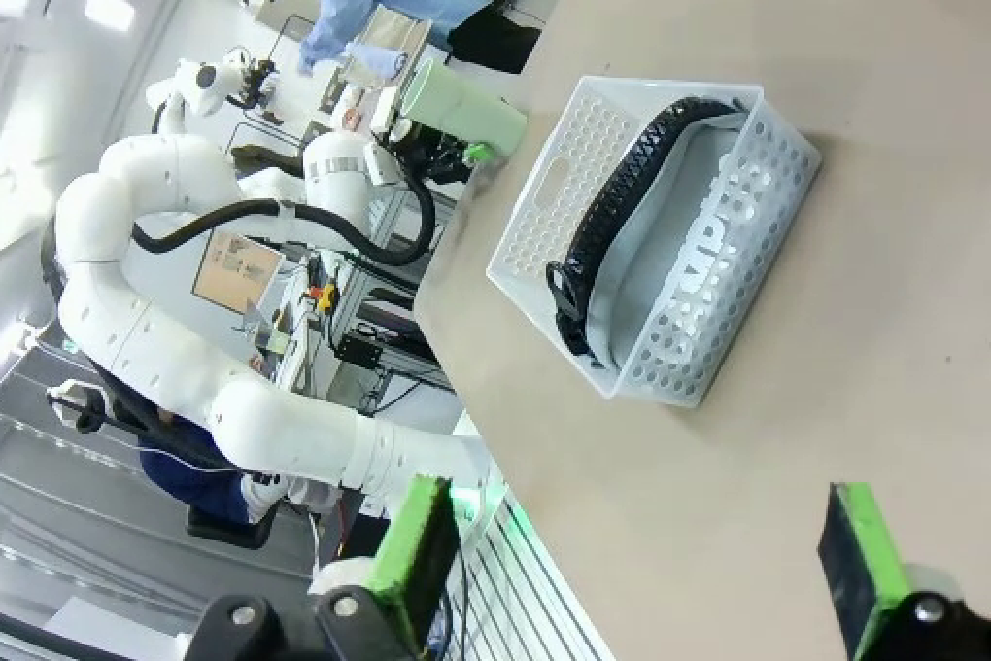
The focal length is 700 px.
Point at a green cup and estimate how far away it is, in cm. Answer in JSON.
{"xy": [442, 100], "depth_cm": 88.5}
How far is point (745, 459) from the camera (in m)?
0.41
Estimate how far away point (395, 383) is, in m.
2.33
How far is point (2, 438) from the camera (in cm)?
276.0
